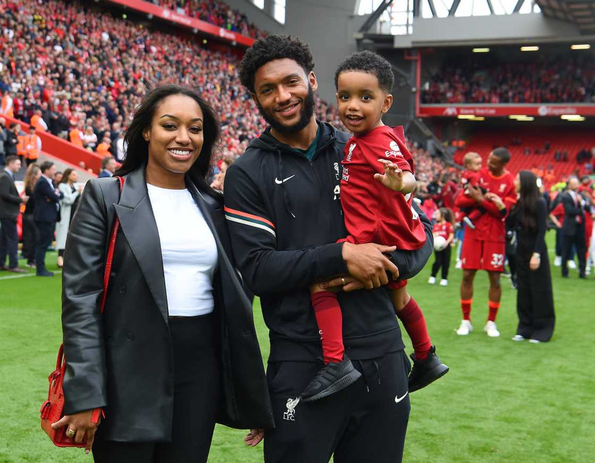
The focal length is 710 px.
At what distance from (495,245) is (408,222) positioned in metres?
5.41

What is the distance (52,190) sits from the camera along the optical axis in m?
11.9

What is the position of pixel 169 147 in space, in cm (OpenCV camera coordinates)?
(-46, -30, 257)

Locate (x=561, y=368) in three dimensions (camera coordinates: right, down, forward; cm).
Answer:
(255, 132, 686)

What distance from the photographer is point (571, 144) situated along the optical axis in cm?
4356

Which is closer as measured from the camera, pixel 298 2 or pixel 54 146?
pixel 54 146

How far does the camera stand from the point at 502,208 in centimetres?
766

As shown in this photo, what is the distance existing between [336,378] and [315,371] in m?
0.12

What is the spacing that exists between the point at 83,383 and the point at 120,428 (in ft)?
0.70

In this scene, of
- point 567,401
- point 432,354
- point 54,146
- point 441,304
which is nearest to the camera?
point 432,354

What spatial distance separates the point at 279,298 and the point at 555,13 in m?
39.1

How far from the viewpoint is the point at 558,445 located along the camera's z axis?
4809 millimetres

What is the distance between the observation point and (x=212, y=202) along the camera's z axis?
8.81 feet

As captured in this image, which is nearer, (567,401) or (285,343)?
(285,343)

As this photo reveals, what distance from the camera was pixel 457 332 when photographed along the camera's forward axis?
27.2ft

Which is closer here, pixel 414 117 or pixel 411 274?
pixel 411 274

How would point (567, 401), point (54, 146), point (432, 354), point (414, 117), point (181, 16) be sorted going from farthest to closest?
point (414, 117)
point (181, 16)
point (54, 146)
point (567, 401)
point (432, 354)

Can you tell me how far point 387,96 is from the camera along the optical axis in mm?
2764

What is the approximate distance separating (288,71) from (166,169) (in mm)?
569

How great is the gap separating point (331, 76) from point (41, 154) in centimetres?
2828

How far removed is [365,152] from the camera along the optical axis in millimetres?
2545

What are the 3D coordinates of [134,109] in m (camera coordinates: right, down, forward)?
(-0.64, -0.48, 2.79)

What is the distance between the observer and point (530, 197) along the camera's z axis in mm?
7852
